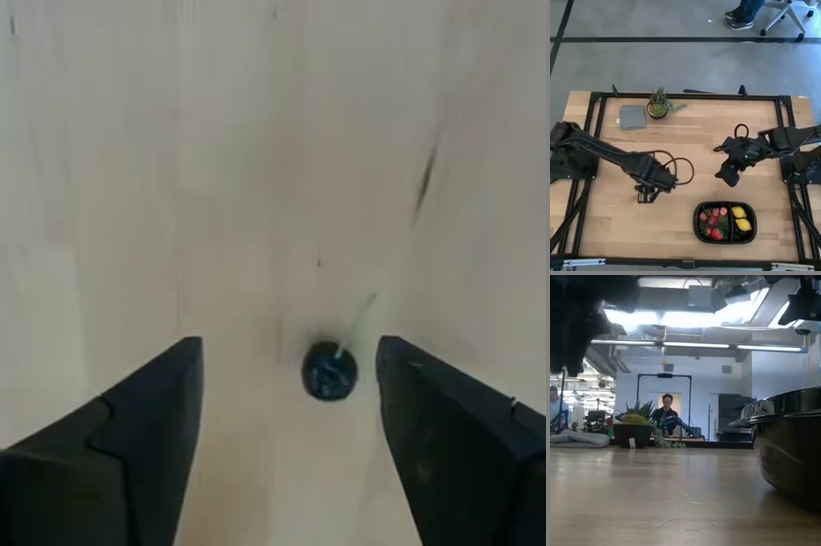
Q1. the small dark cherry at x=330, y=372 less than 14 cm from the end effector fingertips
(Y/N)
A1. Y

